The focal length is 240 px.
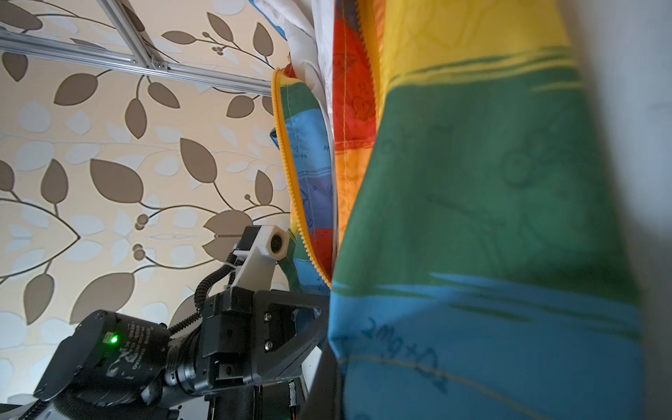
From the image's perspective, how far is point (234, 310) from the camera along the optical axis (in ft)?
0.60

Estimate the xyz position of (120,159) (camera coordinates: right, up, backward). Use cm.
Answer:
(-63.4, 11.7, -66.4)

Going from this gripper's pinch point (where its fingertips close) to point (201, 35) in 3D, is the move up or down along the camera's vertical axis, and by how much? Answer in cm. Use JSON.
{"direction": "up", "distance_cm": 46.4}

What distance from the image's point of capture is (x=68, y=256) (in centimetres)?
60.2

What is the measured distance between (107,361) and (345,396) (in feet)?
0.78

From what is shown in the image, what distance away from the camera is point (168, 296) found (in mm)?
658

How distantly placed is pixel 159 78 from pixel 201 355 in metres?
0.86

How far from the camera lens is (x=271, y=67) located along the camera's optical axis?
0.73 metres

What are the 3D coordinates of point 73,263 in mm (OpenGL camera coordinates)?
(-696, -142, -604)

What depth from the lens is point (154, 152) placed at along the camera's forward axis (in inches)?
27.28

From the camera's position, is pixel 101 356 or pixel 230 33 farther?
pixel 230 33

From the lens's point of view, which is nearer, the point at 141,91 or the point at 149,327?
the point at 149,327

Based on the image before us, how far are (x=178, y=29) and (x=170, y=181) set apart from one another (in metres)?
0.38

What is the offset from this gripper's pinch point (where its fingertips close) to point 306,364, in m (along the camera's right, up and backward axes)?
(-0.071, -0.234, -0.350)

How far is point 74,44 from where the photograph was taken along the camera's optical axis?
2.096 ft

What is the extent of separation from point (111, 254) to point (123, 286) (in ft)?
0.28

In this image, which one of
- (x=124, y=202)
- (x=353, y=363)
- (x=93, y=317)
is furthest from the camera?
(x=124, y=202)

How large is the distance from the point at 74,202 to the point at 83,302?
24.3cm

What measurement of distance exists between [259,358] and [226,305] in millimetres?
45

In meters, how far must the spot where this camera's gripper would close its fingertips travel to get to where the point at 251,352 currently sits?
0.12

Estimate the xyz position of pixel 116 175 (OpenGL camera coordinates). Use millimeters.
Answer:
(-637, 74, -656)

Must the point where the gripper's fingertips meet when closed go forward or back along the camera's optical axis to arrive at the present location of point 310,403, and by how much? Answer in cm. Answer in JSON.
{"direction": "back", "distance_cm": 3.6}

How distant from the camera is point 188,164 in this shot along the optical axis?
0.72 metres

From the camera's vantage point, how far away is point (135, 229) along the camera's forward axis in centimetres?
65.4

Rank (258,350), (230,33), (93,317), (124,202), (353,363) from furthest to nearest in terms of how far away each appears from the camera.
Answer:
(124,202), (230,33), (93,317), (258,350), (353,363)

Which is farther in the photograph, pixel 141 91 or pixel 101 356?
pixel 141 91

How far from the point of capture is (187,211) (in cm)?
70.0
